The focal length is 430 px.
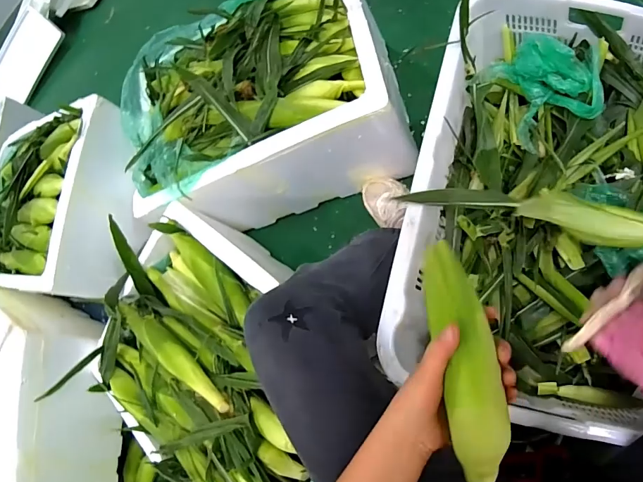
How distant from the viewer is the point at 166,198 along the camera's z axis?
866mm

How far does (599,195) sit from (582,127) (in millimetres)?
138

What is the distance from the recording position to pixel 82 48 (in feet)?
6.36

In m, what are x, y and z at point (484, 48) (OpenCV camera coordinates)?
(0.292, -0.369, 0.716)

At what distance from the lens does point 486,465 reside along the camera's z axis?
331 millimetres

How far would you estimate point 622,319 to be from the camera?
38.9cm

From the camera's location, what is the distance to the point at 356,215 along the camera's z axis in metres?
1.05

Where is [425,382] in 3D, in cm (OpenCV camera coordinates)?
(8.8, 12.1, 35.0)

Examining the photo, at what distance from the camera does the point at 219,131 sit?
84.3 cm

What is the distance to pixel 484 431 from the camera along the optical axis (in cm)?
33.2

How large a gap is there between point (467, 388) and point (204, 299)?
574 mm

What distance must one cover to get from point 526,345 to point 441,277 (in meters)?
0.32

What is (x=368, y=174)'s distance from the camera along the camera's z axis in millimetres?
949

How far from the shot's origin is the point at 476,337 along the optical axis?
0.35m

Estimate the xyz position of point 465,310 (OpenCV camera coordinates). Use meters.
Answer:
(0.123, 0.059, 0.352)
